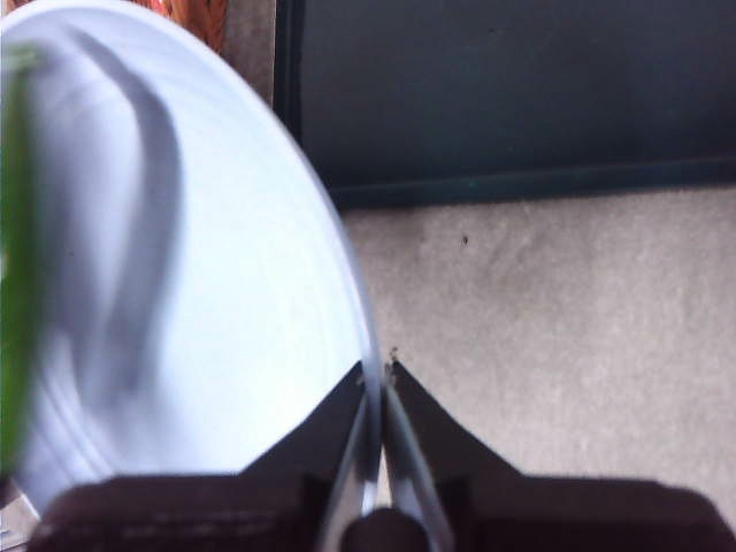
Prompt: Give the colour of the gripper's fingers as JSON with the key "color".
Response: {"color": "black"}

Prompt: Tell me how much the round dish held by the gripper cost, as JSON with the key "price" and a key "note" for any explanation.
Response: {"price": null, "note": "The photo doesn't show what the dish cost, so I can't tell."}

Prompt: How far away does the plate seen at 196,300 sit from the point where this was shot? No need to be exact.
Response: 0.17 m.

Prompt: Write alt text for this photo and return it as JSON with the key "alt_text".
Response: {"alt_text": "A black two-fingered gripper holds the rim of a pale round dish above a greyish-beige surface, with a dark flat object behind and a blurry green object at the left edge."}

